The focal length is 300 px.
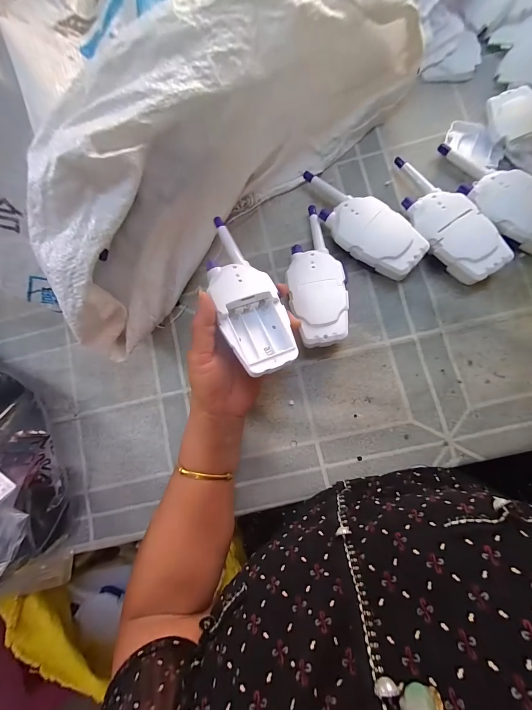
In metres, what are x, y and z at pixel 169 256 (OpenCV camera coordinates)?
(-0.106, -0.108, 0.335)

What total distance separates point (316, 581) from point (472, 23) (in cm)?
61.0

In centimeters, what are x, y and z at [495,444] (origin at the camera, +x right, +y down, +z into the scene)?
(23.9, 9.3, 31.7)

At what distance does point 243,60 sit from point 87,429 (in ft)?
1.283

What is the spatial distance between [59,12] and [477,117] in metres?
0.446

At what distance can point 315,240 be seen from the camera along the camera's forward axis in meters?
0.354

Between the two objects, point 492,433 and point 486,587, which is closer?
point 486,587

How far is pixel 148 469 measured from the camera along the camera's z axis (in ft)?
1.135

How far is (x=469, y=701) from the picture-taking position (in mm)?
136

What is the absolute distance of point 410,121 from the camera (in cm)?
37.3

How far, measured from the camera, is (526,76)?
0.343 meters

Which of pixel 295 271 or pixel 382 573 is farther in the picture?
pixel 295 271

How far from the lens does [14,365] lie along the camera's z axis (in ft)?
1.234

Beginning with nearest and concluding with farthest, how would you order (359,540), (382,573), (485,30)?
(382,573)
(359,540)
(485,30)

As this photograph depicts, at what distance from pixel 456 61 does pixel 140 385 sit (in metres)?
0.537

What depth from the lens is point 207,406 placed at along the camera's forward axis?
0.280 m

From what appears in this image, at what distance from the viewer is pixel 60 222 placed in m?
0.211

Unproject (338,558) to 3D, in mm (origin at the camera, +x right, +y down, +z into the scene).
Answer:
(51, 142, 213)

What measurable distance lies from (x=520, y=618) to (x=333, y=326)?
0.782 ft

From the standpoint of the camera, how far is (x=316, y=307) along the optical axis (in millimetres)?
322

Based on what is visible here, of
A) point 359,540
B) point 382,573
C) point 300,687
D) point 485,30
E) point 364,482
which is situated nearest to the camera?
point 300,687

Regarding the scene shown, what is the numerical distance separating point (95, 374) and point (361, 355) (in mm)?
321
